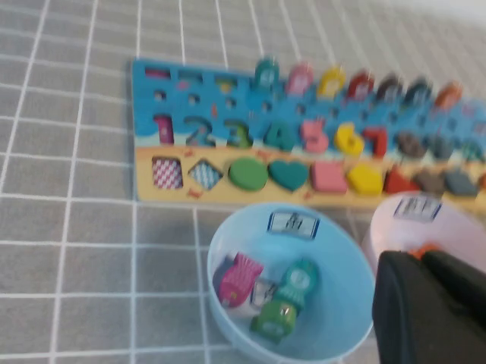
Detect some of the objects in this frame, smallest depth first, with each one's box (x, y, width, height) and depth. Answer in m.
1. green toy figure: [251, 259, 67, 85]; 0.293 m
2. light blue bowl: [207, 203, 167, 160]; 0.325 m
3. pink toy figure: [218, 253, 46, 55]; 0.325 m
4. green oval puzzle piece: [229, 157, 39, 34]; 0.396 m
5. teal heart puzzle piece: [269, 160, 39, 32]; 0.409 m
6. pink square puzzle piece: [311, 161, 37, 32]; 0.421 m
7. wooden number puzzle board: [132, 59, 354, 152]; 0.427 m
8. yellow pentagon puzzle piece: [346, 163, 37, 32]; 0.435 m
9. pink toy figure: [301, 118, 28, 35]; 0.450 m
10. yellow pentagon puzzle piece: [334, 122, 30, 34]; 0.464 m
11. green toy figure: [254, 57, 25, 35]; 0.476 m
12. pink toy figure: [286, 62, 28, 34]; 0.492 m
13. orange toy piece: [434, 82, 29, 29]; 0.551 m

